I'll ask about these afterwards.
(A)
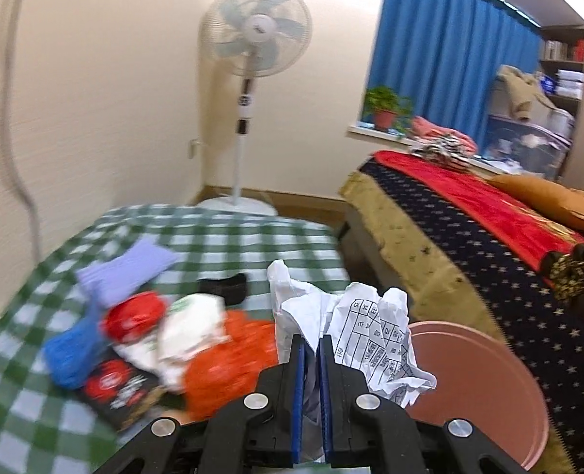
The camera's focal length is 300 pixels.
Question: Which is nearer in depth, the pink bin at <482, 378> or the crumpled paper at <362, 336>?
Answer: crumpled paper

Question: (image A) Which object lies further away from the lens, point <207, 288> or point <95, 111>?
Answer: point <95, 111>

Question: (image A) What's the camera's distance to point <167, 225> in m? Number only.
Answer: 0.526

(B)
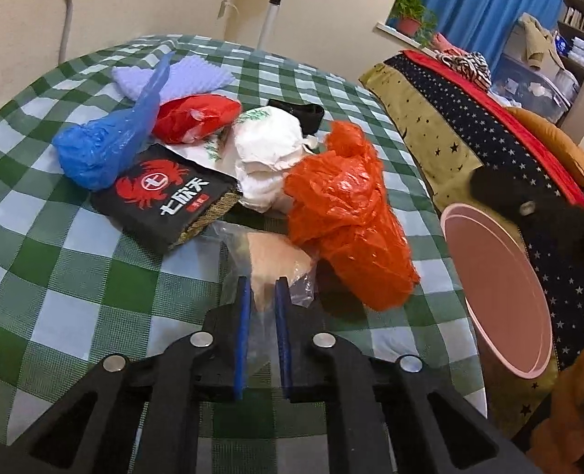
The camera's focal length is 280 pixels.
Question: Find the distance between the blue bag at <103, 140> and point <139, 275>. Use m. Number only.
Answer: 0.085

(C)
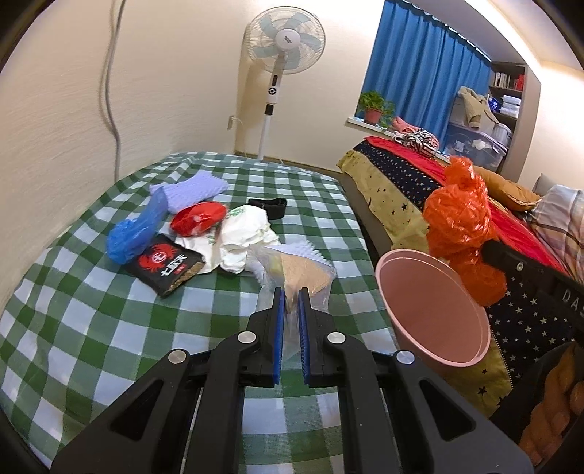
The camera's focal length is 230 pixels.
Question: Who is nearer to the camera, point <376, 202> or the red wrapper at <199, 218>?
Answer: red wrapper at <199, 218>

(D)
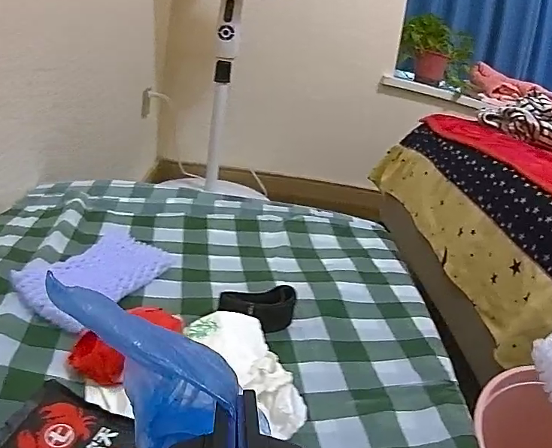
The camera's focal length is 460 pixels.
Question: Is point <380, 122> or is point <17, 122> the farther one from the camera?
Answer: point <380, 122>

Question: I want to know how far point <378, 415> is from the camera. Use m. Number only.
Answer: 0.294

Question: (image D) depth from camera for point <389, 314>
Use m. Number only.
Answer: 0.417

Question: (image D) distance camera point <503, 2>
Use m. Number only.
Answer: 2.016

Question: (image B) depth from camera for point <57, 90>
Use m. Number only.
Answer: 0.184

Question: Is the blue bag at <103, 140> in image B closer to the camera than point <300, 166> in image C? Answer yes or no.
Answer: yes

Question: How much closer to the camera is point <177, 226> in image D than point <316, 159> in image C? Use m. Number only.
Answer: 1.060

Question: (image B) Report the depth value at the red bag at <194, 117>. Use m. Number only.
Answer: 0.178

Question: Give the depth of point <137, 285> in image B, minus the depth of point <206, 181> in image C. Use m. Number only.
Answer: -0.270

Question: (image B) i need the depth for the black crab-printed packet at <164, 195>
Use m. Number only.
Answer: 0.151

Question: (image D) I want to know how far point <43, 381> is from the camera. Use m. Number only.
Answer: 0.264

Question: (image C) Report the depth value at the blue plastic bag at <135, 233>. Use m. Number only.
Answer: 0.199

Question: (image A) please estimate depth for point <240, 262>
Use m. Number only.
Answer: 0.446

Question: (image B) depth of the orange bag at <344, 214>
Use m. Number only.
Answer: 0.141

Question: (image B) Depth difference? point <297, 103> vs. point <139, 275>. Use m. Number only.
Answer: 0.208

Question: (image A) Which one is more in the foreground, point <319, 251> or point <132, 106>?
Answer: point <319, 251>

